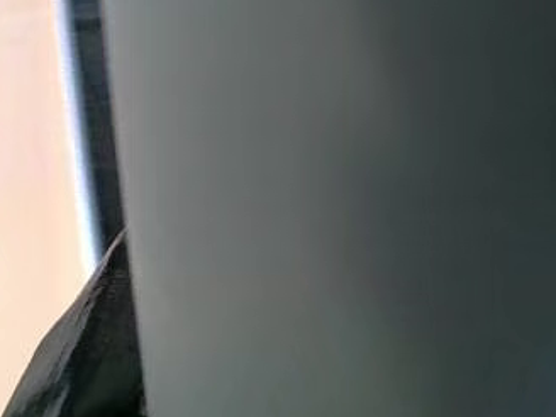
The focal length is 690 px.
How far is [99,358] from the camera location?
0.221ft

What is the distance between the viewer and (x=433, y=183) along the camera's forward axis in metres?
0.051

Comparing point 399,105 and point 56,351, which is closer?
point 399,105

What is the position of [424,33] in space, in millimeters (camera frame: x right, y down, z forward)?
(10, -12, 45)

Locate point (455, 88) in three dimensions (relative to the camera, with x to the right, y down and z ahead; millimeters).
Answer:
(12, -8, 47)

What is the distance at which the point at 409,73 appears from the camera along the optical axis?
4.7cm

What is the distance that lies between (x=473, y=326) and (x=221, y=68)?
29 mm

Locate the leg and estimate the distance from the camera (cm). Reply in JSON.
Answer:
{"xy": [461, 121], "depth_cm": 4.8}

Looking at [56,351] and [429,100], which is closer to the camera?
[429,100]

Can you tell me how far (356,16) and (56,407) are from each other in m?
0.045

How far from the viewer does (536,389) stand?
5.8cm

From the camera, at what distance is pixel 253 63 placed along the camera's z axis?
0.048m

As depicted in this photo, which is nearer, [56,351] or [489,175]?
[489,175]

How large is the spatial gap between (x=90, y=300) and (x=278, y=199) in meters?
0.031

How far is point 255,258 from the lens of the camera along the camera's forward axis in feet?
0.195

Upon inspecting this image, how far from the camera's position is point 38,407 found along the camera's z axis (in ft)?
0.219

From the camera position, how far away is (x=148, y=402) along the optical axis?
6.7cm
